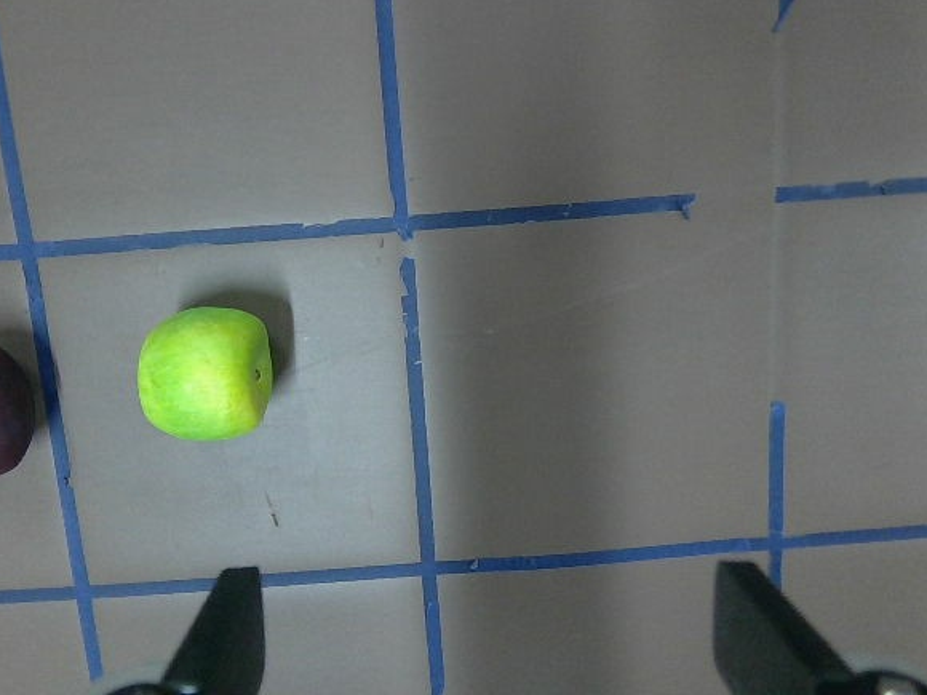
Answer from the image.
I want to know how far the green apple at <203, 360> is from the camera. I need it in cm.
41.3 cm
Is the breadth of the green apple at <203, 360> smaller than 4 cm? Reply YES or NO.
NO
